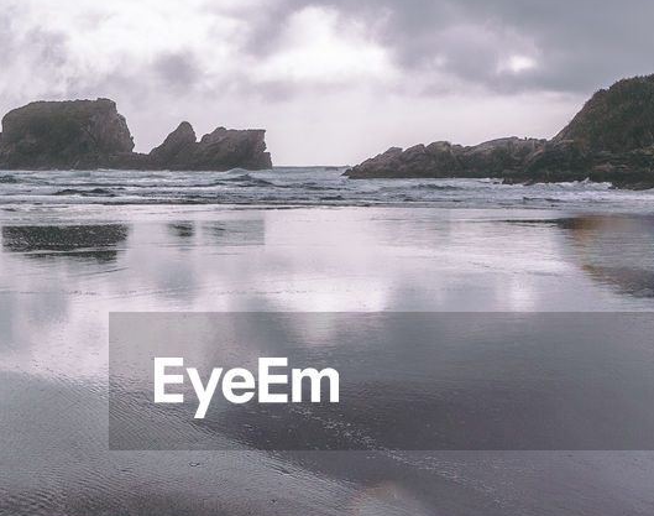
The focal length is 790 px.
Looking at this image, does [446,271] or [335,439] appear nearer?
[335,439]

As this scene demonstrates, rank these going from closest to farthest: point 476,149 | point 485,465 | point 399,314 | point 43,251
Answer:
1. point 485,465
2. point 399,314
3. point 43,251
4. point 476,149

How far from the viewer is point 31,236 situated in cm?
1999

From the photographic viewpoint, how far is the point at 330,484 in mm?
5072

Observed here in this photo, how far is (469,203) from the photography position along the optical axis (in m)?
35.9

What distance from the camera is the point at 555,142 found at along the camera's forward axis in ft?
216

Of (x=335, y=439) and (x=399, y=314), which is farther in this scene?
(x=399, y=314)

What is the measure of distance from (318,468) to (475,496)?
114 cm

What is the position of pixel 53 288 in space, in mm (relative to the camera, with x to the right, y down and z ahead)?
(-4132, 529, 12136)

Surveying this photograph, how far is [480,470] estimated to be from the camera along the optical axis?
17.3ft

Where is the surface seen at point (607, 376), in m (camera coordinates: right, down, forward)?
(2.75, 1.18, 7.57)

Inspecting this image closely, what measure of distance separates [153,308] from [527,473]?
6.65 metres

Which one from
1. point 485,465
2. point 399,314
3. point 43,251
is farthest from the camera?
point 43,251

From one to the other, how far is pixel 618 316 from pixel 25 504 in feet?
27.1

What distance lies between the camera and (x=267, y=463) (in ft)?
17.9

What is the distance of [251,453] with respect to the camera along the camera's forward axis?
565 cm

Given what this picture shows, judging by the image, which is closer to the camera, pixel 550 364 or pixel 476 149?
pixel 550 364

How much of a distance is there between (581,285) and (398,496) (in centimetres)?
923

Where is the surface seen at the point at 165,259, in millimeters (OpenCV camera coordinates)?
(-3204, 107, 15939)

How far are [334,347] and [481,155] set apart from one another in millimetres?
63219

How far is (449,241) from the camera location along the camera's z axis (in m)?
20.3

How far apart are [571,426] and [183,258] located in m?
11.2

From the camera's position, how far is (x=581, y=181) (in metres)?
56.5
